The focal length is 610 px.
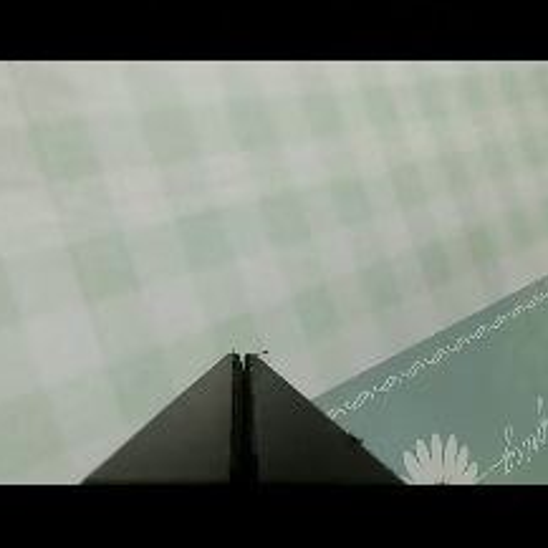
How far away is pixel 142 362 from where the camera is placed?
385 millimetres

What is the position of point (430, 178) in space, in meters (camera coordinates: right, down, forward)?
(0.153, -0.094, 0.602)

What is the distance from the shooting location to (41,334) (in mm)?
352

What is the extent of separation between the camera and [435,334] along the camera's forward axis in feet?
1.831

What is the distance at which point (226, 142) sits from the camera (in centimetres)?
46.2

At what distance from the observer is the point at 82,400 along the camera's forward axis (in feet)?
1.173

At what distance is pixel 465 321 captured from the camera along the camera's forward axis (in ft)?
1.926

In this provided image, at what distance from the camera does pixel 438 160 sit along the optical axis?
0.615 m

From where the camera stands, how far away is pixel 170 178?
0.426m

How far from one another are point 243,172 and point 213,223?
2.08 inches

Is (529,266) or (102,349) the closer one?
(102,349)

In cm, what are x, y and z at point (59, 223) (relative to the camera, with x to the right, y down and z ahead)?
(-13.3, -3.1, 37.2)

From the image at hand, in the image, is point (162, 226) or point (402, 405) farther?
point (402, 405)

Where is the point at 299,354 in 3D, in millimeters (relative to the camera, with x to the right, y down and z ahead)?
(19, 61, 461)

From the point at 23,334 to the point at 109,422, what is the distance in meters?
0.074

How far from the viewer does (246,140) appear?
47.4 cm

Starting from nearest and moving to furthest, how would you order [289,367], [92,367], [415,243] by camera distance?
1. [92,367]
2. [289,367]
3. [415,243]

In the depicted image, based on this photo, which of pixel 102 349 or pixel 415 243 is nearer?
pixel 102 349

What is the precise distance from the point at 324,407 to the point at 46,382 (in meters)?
0.211

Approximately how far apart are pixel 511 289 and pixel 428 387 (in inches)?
6.94

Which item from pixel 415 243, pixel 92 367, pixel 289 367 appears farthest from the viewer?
pixel 415 243

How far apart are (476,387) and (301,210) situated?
243mm

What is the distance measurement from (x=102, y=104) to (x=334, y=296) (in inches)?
9.01
